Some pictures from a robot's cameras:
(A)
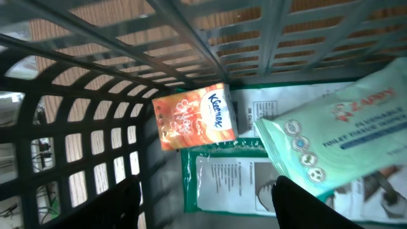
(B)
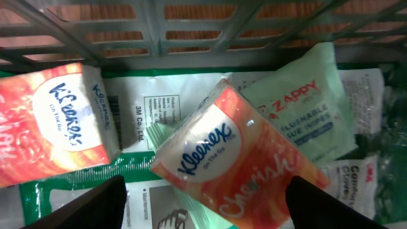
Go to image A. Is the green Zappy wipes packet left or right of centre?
Right.
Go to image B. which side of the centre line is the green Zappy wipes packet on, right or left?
Right.
